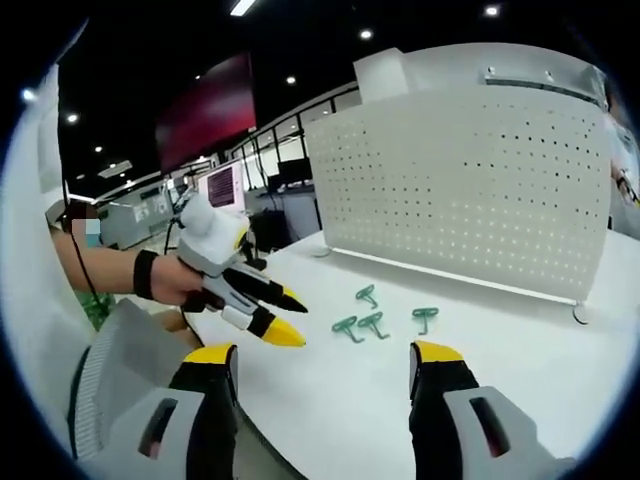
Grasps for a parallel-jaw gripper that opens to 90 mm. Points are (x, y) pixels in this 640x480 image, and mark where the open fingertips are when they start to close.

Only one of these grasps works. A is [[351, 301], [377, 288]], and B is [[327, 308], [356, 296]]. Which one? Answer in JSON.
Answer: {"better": "A", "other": "finger_hits_object"}

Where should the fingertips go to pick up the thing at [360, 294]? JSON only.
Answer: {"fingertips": [[347, 301], [381, 287]]}

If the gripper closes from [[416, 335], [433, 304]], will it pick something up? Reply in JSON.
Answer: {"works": true}

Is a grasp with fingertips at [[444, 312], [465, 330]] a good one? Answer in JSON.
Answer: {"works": false, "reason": "misses"}

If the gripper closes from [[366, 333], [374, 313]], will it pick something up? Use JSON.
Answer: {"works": true}

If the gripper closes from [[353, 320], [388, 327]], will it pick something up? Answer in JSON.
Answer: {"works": false, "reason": "blocked"}

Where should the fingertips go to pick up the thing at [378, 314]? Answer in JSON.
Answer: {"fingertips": [[366, 337], [373, 311]]}

